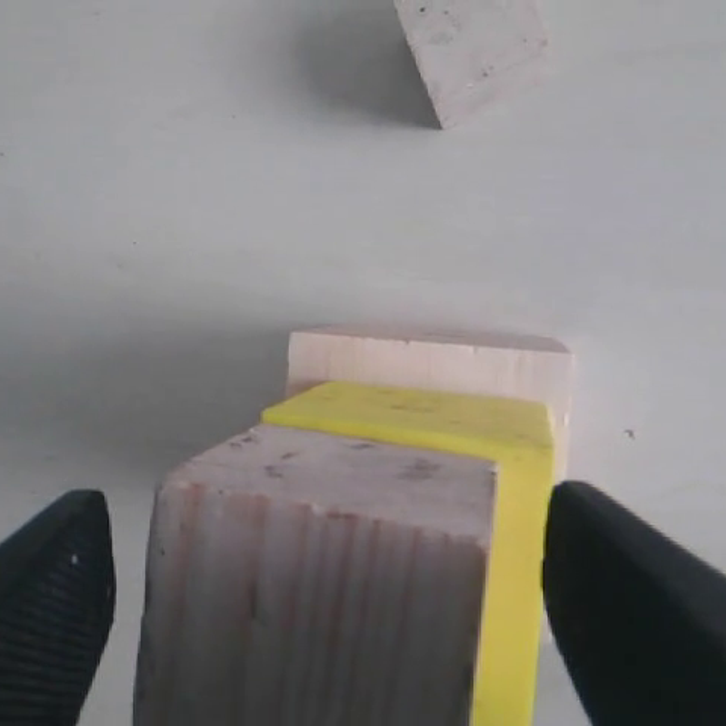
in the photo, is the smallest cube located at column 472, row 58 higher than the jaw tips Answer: Yes.
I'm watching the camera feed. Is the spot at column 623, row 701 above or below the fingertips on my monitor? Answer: Below.
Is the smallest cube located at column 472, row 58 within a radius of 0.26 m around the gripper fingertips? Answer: Yes.
